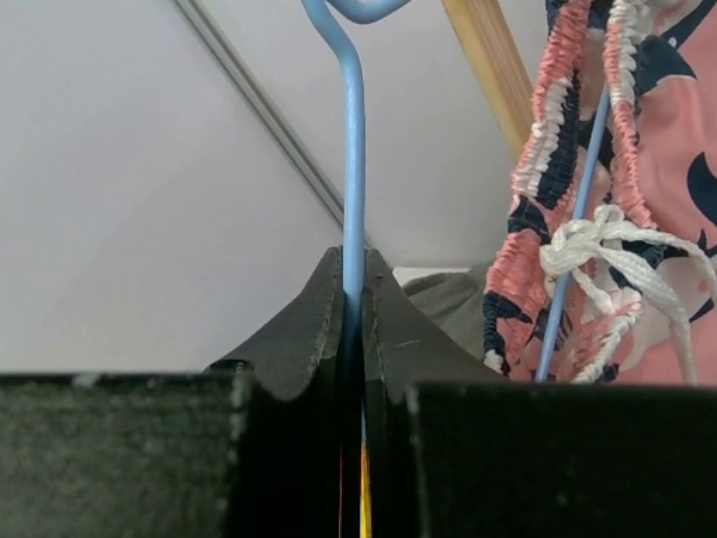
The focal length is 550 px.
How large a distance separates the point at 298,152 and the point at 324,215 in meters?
0.164

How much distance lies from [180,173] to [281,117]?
0.189m

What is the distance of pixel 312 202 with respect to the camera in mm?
1039

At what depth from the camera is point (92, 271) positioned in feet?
2.429

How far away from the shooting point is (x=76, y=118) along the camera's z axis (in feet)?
2.357

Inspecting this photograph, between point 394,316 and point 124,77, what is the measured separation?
801 mm

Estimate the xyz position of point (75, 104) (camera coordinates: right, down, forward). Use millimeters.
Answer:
(-385, -223, 716)

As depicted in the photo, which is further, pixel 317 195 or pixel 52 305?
pixel 317 195

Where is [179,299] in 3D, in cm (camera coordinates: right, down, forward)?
(-27.9, 4.9, 83.8)

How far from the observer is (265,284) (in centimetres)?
95.8

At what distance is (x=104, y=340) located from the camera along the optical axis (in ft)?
2.464

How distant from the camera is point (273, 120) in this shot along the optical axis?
896mm

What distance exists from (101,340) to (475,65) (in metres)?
0.620

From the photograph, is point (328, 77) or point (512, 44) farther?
point (328, 77)

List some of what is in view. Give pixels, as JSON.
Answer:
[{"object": "gathered elastic waistband", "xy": [570, 48]}, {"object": "blue wire hanger", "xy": [350, 174]}, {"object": "knotted white drawstring", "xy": [615, 259]}]

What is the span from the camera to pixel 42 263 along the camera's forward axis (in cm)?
69.2

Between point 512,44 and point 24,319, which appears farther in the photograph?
point 24,319

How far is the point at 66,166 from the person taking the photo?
0.712m
